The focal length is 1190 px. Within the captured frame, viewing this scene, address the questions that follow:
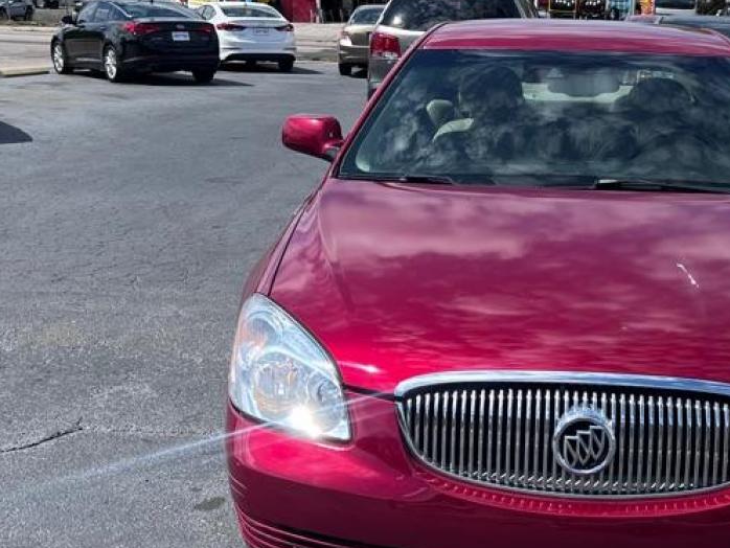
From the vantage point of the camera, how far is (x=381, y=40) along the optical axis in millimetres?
15078

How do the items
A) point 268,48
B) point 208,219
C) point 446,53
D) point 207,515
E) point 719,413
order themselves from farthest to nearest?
1. point 268,48
2. point 208,219
3. point 446,53
4. point 207,515
5. point 719,413

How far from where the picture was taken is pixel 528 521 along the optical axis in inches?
106

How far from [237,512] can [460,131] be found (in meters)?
1.79

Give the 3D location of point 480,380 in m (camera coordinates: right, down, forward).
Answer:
(0.27, 0.25, 2.76)

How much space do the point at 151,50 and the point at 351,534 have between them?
1936 centimetres

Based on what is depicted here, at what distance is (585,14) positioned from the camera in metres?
53.7

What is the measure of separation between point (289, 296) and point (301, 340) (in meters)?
0.20

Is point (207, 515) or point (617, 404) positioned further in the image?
point (207, 515)

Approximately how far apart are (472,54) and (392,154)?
72 cm

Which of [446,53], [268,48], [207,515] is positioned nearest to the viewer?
[207,515]

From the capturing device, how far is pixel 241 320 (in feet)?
10.8

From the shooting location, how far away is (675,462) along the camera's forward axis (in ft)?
8.78

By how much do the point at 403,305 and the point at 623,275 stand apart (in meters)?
0.61

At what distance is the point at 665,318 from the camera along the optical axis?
9.54 ft

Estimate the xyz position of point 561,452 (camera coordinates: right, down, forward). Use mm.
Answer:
(453, 412, 2706)

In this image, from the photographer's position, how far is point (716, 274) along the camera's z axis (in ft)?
10.3

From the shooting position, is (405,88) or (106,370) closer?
(405,88)

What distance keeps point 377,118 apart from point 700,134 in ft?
3.90

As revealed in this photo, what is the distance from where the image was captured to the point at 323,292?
3.17 m

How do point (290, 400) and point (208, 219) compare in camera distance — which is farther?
point (208, 219)

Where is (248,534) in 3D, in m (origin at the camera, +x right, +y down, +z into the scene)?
(-0.30, 0.67, 3.09)

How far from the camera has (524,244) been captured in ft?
11.0
